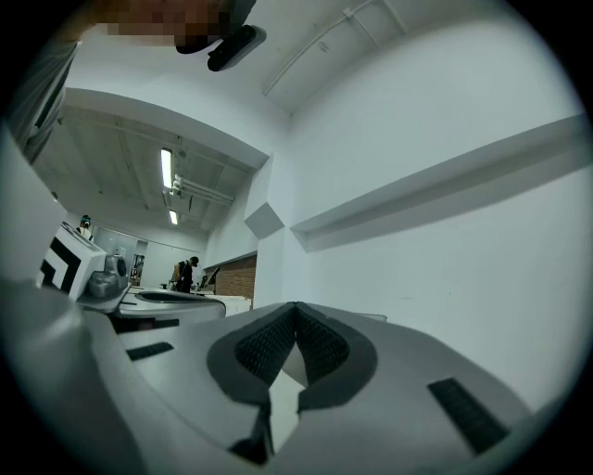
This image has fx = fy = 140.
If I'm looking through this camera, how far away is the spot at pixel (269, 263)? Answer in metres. 0.938 m
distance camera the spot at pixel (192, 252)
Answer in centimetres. 463.4 cm
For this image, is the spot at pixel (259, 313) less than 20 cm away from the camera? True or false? true
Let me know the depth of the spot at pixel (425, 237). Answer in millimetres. 443 mm
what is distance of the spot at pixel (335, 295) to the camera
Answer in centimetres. 70.4 cm
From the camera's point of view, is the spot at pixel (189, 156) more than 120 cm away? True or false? true
